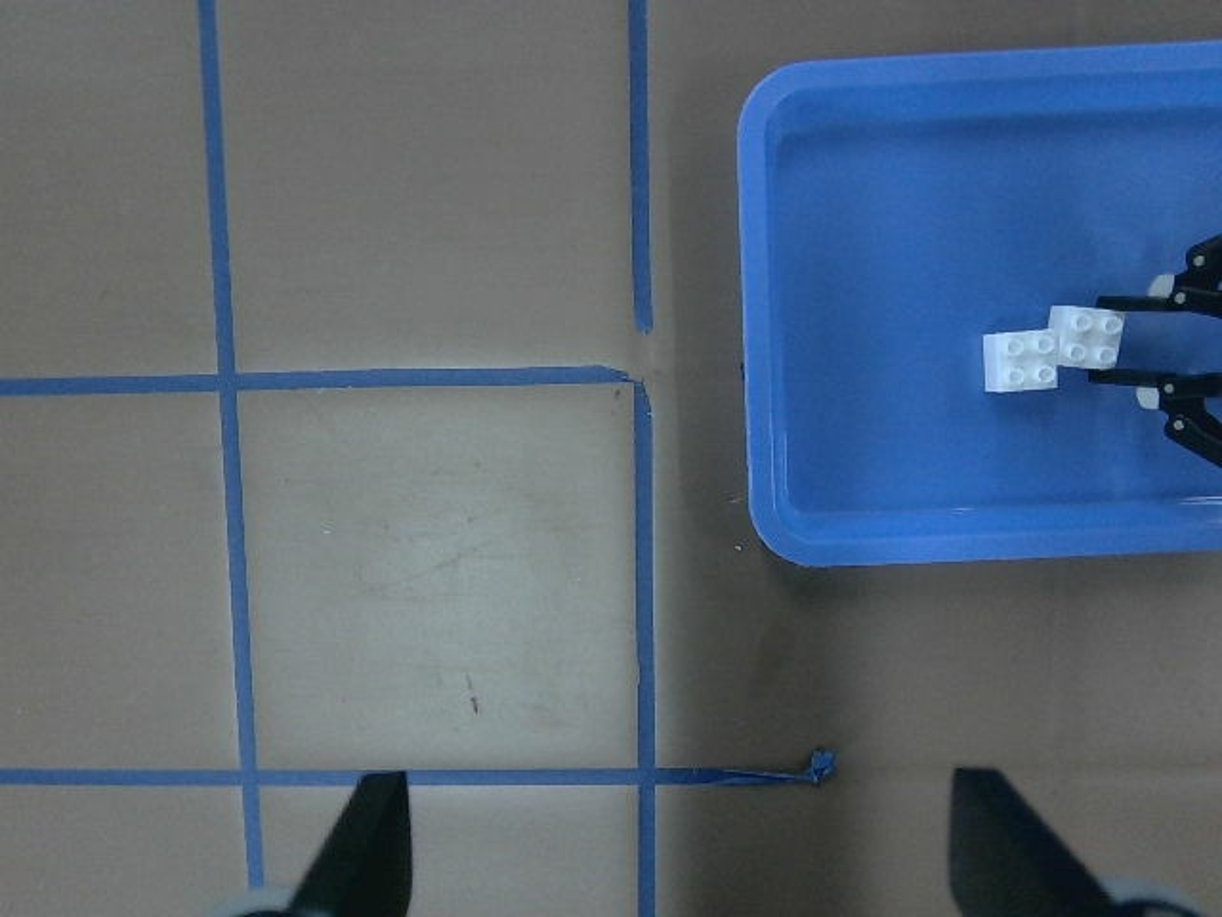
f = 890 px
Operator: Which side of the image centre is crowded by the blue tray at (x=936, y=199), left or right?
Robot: right
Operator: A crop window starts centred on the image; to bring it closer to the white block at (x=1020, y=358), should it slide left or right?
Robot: right
